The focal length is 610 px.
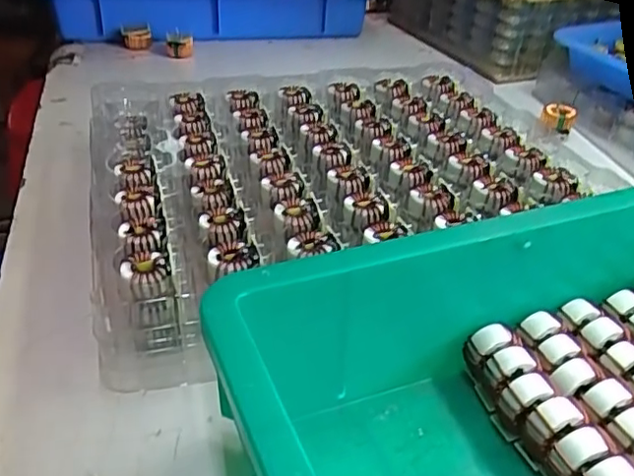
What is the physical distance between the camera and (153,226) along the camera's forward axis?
31.3 centimetres

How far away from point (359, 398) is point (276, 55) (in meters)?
0.559

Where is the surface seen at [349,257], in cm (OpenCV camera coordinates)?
(1.3, 0.8, 23.9)

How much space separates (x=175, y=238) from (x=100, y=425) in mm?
93

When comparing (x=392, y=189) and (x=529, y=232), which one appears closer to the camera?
(x=529, y=232)

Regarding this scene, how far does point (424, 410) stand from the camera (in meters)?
0.279

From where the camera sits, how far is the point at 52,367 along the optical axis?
0.295 m

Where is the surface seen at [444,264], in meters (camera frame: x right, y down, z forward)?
(0.053, 0.011, 0.256)

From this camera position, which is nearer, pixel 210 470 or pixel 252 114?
pixel 210 470

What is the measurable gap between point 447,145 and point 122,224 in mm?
218

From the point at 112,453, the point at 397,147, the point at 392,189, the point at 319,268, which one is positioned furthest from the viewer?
the point at 397,147

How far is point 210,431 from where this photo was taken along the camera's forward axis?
267 millimetres

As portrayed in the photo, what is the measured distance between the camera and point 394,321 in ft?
0.865

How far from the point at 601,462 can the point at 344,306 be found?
4.42 inches

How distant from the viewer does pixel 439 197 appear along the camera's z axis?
0.353 meters

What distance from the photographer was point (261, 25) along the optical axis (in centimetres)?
72.7

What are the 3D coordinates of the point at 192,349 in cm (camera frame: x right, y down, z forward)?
(-5.7, 5.1, 28.0)

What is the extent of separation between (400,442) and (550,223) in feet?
0.381

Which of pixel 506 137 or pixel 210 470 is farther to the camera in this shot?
pixel 506 137

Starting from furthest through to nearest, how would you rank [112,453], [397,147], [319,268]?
[397,147]
[112,453]
[319,268]

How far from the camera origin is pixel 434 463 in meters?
0.257

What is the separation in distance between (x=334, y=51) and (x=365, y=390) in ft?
1.846

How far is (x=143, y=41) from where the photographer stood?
2.220 ft
